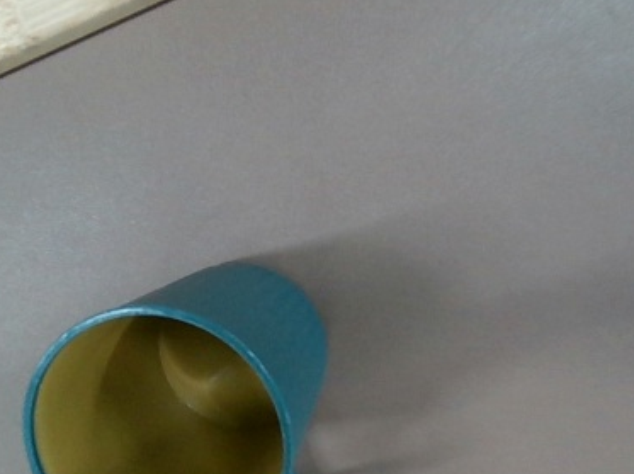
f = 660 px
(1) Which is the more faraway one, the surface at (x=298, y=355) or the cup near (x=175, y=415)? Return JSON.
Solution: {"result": "cup near (x=175, y=415)"}
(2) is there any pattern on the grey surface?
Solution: no, it's plain apart from a faint, fine grain and some shadows.
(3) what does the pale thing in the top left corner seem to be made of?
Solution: it looks like light-coloured wood.
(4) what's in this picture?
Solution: a teal cup with a yellowish inside sits on a plain grey surface, with the edge of something pale and wood-like in the top left corner.
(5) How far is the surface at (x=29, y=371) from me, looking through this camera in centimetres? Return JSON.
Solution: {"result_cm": 29.6}
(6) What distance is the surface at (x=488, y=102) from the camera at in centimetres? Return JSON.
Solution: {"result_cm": 25.4}
